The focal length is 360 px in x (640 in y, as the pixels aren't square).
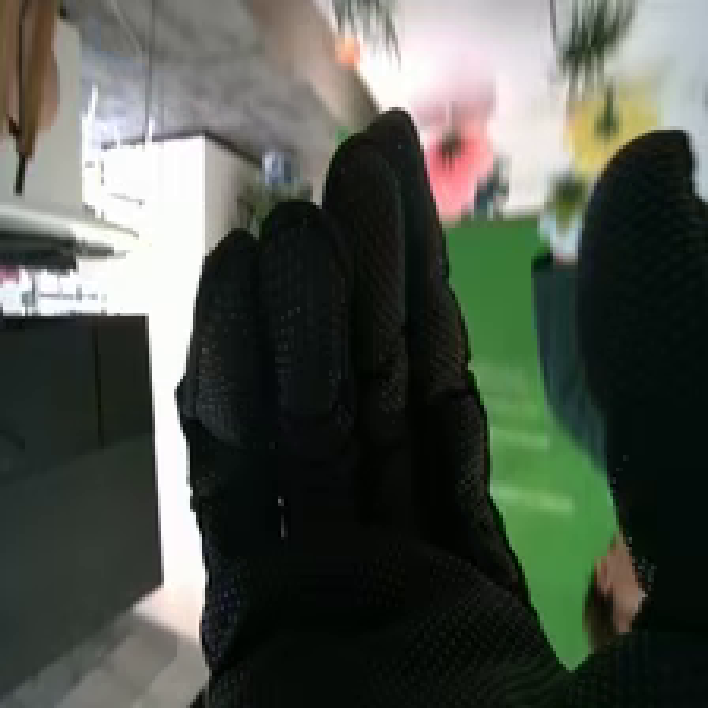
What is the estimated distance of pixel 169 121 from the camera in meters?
2.45

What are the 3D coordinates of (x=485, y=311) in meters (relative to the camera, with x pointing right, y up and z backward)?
(0.487, 0.087, -1.359)

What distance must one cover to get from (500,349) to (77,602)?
128.5cm

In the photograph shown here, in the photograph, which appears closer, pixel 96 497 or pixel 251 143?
pixel 96 497

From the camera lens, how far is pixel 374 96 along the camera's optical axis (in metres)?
0.21

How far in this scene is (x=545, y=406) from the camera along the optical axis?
1.30 meters

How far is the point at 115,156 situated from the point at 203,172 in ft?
2.40

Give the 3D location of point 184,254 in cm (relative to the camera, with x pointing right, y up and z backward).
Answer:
(-131.8, 41.9, -271.8)

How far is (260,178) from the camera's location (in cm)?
299.4

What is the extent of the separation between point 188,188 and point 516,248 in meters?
2.37

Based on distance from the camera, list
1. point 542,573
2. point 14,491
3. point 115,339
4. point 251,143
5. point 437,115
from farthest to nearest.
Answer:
point 251,143, point 542,573, point 115,339, point 14,491, point 437,115

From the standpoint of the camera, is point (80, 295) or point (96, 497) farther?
point (80, 295)

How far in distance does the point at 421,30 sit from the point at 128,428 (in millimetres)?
746

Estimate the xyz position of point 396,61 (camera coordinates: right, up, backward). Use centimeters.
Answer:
(2.0, 8.2, -17.9)

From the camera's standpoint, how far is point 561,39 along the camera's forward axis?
6.14 inches

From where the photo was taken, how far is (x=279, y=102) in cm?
235.1

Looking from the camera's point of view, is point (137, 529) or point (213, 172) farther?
point (213, 172)

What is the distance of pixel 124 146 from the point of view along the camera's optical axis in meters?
2.73

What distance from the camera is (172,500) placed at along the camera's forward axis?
2.83 meters

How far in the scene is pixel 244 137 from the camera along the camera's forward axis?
2739 millimetres

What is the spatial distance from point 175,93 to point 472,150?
2.40 meters

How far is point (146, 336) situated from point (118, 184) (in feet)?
8.43

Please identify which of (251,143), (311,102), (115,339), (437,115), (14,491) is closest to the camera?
(437,115)
